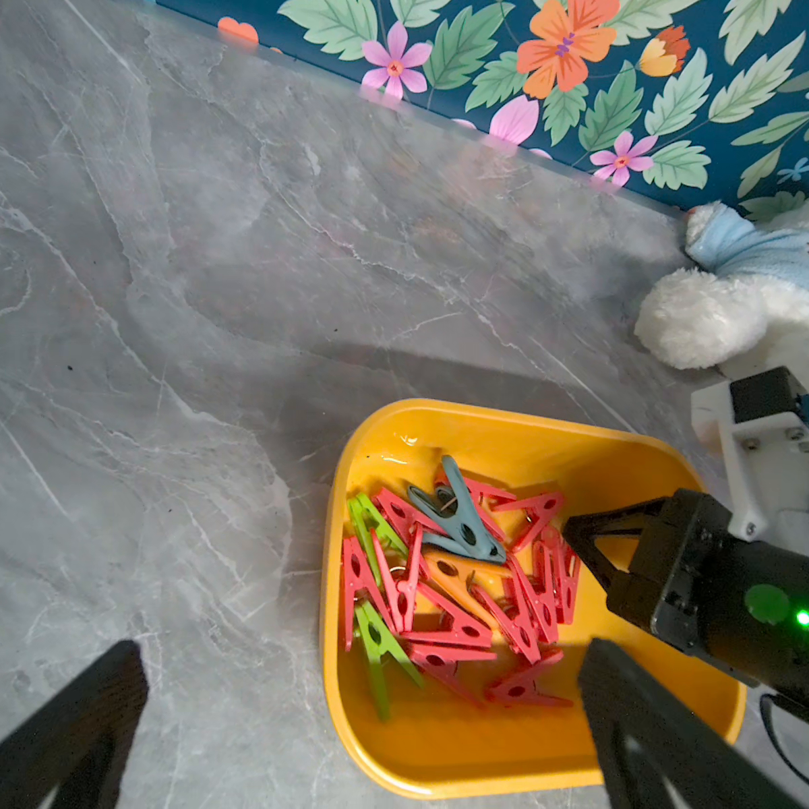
- Should the TCP slide left or right to align with the grey-blue clothespin @ (467, 541)?
- Right
- Should the TCP slide left or right to align with the white plush bear?
- Right
- Should the TCP slide left or right to align with the red clothespin @ (512, 689)?
- Right
- Moving forward 30 cm along where it's aimed, does the hand stay short of the grey-blue clothespin @ (467, 541)? Answer yes or no.
- No
- Robot, how far are your fingertips from the green clothespin @ (377, 638)?
- 17.1 cm
- how far in front of the tool tip is the white plush bear, along the approach
- 29.8 cm
- What vertical correction in the tool frame aligns the tool tip with the red clothespin @ (512, 689)?
- Down 17.7 cm
